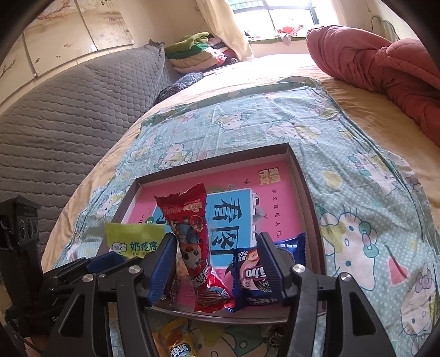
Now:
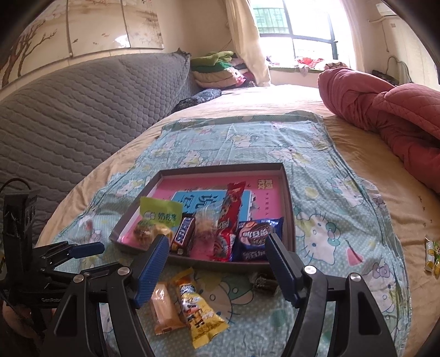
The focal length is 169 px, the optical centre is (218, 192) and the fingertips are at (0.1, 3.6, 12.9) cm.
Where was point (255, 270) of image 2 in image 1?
[268, 324]
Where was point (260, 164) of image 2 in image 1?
[259, 149]
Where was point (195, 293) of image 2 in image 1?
[190, 354]
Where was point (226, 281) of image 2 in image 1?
[231, 332]
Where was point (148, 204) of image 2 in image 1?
[116, 232]
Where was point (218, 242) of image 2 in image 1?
[212, 288]
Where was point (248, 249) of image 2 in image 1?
[256, 296]
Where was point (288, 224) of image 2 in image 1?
[310, 237]
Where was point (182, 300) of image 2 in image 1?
out of view
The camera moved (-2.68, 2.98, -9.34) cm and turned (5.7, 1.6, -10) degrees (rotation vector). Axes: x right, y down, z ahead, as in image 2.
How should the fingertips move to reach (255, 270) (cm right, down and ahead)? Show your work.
Match in image 1: (268, 324)
Lens distortion: too large to triangulate
Depth: about 18.8 cm
Right of the camera: about 4.5 cm
Down from the camera: about 9.6 cm
Offset = (right, down, depth) - fingertips = (4.5, 9.6, 18.8) - (0.1, 3.6, 12.9) = (4.4, 6.0, 5.9) cm
Between the fingers? no
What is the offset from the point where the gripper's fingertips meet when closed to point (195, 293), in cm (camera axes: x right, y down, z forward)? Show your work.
Match in image 1: (190, 354)
Lens distortion: too large to triangulate
Depth: about 17.4 cm
Right of the camera: about -2.7 cm
Down from the camera: about 12.0 cm
Offset = (right, down, depth) - fingertips = (-2.7, 12.0, 17.4) - (0.1, 3.6, 12.9) = (-2.8, 8.4, 4.5) cm
Between the fingers? no
